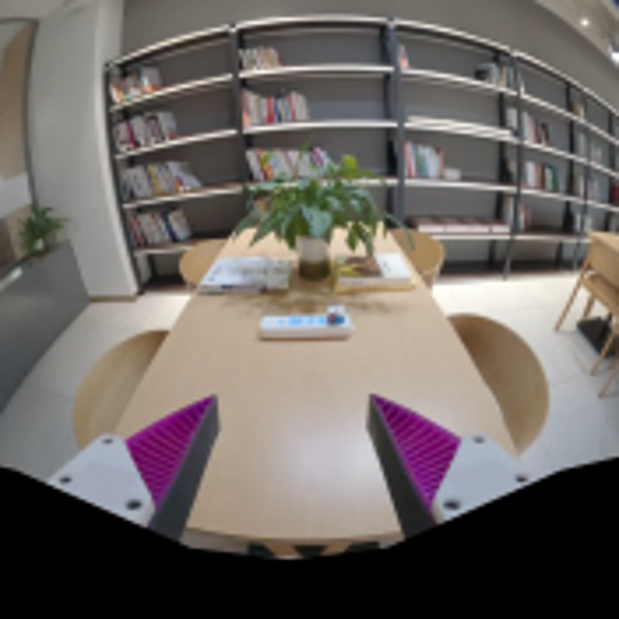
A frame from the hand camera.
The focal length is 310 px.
Please tell me the depth of the surface at (x=276, y=19) as seen from the camera. (Unit: metres) Format: JSON
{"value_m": 1.31}
Please tell me the depth of the surface at (x=423, y=342) as seen from the camera. (Unit: metres) Format: JSON
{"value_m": 0.65}
Please tell me the depth of the surface at (x=145, y=107) as seen from the camera. (Unit: metres) Format: JSON
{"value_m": 1.81}
Please tell me the depth of the surface at (x=145, y=265) as seen from the camera. (Unit: metres) Format: JSON
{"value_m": 2.57}
Please tell me the depth of the surface at (x=170, y=170) as seen from the camera. (Unit: metres) Format: JSON
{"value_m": 1.97}
Please tell me the depth of the surface at (x=247, y=272) as seen from the camera. (Unit: metres) Format: JSON
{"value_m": 0.91}
